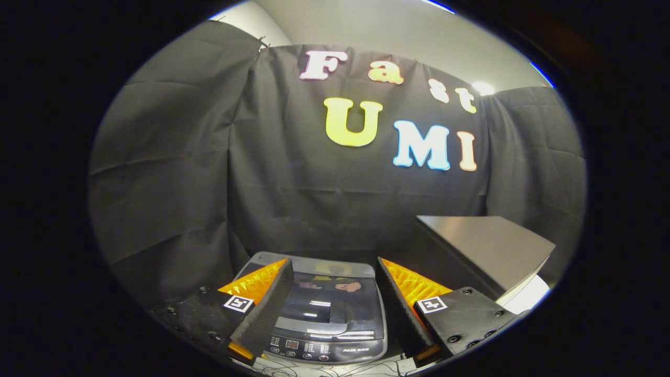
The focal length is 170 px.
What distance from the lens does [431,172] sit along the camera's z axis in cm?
89.0

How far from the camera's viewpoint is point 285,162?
31.68 inches

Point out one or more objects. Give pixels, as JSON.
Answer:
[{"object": "control panel", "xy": [314, 348]}, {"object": "small grey top-loading washing machine", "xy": [327, 313]}]

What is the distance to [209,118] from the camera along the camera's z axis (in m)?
0.521

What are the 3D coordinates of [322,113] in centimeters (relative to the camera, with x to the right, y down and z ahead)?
(-8.9, -50.3, 82.1)

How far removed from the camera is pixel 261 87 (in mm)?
669

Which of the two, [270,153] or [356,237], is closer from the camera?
[270,153]

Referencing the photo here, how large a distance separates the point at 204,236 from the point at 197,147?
17.17 inches

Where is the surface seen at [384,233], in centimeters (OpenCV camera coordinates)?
(26.1, 25.2, 94.2)

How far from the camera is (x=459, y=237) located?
10.45 inches

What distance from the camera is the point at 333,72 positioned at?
0.771 m

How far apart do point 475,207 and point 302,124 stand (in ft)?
4.135

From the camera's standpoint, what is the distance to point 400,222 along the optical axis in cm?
93.4

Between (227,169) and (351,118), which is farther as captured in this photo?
(351,118)

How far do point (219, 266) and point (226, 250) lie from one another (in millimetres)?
106

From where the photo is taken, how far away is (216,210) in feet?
2.039

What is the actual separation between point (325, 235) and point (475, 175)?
1.090 metres

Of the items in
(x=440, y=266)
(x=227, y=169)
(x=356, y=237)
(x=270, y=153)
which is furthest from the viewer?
(x=356, y=237)
